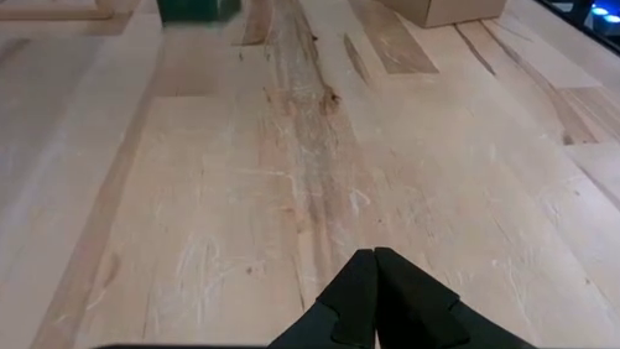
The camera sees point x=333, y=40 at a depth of 14.6 inches.
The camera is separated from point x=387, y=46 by 14.2 inches.
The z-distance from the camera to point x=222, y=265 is 7.1 inches.
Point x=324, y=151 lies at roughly 9.6 inches from the camera.
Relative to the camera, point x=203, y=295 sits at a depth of 6.6 inches.
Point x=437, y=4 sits 15.0 inches from the camera.
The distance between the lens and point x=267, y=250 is 7.3 inches.
